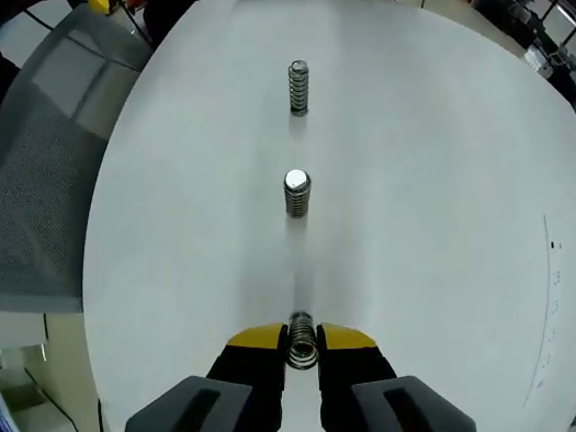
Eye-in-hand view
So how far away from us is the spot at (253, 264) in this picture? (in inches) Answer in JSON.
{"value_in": 7}
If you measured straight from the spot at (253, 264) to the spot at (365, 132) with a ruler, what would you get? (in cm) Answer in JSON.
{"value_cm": 15}
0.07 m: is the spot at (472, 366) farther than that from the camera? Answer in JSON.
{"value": true}
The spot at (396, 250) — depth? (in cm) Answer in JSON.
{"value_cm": 17}
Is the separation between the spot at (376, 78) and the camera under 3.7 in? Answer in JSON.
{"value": false}
